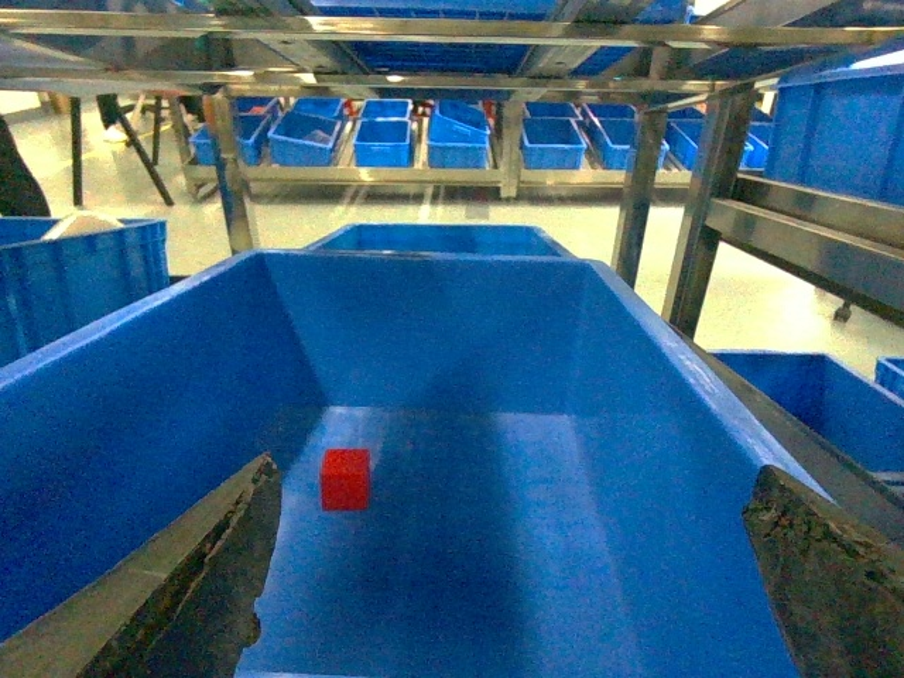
If I want the fingers aimed exactly at the block, how do I shift them without going forward, in centimeters? No need to be exact. Spell it out. Answer: Left ten centimetres / down twenty-four centimetres.
if the hand moves 50 centimetres straight ahead, does it still fall short of the block Answer: Nope.
